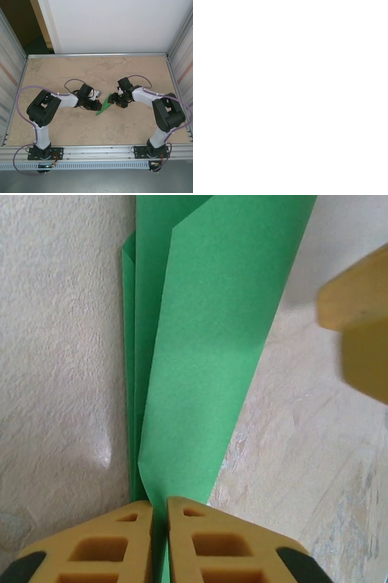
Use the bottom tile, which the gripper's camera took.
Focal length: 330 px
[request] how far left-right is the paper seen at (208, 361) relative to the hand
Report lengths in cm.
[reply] 1.5 cm to the right
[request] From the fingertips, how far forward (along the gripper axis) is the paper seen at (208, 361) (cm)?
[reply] 2.0 cm
